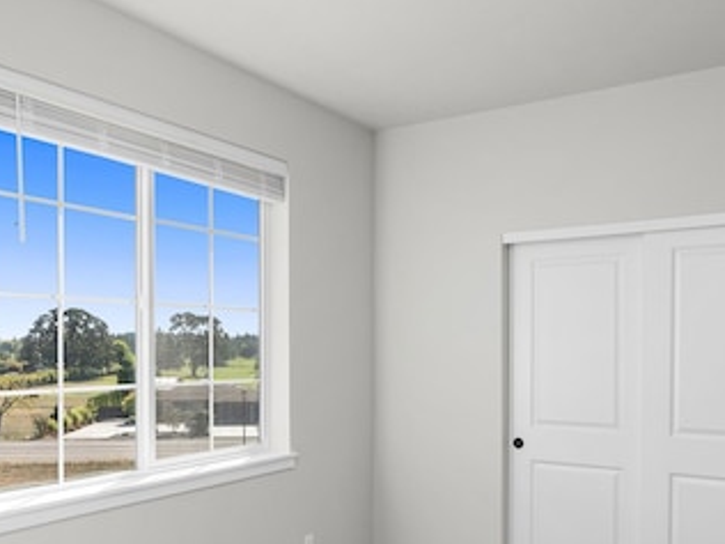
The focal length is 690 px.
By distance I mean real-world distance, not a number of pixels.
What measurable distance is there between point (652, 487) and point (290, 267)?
7.01ft

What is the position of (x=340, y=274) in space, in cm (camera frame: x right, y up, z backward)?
(-11, -3, -394)

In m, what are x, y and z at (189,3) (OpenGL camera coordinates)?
(-0.64, 0.99, -2.78)

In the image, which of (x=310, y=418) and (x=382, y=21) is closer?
(x=382, y=21)

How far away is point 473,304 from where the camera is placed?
382 centimetres

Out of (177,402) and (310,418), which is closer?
(177,402)

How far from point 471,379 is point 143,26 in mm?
2312

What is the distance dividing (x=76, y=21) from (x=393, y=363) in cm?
233

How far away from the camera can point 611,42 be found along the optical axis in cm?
300

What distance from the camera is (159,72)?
300cm

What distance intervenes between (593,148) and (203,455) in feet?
8.06

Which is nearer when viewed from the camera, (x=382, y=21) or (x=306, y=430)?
(x=382, y=21)

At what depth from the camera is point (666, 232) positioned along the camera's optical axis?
3281mm

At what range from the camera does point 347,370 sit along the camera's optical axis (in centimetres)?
395

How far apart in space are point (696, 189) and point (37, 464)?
10.1 feet

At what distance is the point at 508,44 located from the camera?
3.05 metres

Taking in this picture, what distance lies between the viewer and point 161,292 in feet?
10.1

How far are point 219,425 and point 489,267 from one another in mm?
1666

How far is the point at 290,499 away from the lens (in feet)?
11.3

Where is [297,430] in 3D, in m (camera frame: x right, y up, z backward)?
(-0.34, -0.84, -3.55)

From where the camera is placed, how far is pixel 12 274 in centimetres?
259
